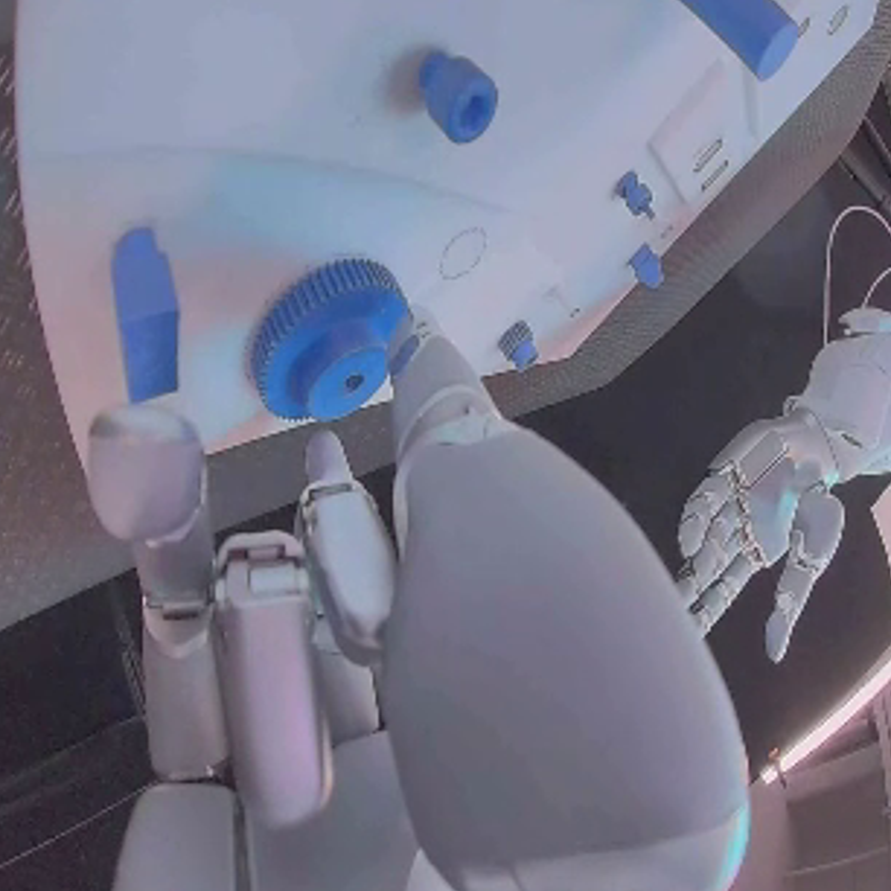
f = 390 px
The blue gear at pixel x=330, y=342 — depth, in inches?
4.5
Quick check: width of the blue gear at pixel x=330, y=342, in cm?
5.4
